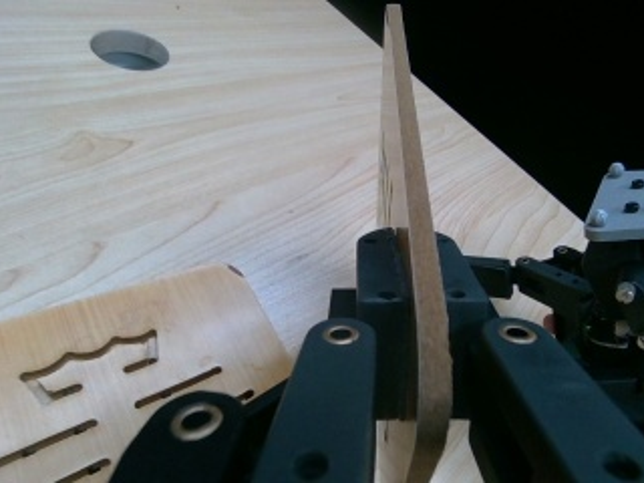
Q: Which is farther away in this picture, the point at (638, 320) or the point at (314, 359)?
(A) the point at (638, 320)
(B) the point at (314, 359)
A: A
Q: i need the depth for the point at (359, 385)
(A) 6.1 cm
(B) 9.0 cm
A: A
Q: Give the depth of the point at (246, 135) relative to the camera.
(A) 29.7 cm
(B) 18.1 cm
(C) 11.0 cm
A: A
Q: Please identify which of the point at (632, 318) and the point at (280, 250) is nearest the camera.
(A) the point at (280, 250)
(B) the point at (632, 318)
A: B
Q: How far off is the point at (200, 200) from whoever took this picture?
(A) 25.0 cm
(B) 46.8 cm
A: A
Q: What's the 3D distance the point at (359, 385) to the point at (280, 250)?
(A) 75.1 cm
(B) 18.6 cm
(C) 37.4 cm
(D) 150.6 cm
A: B
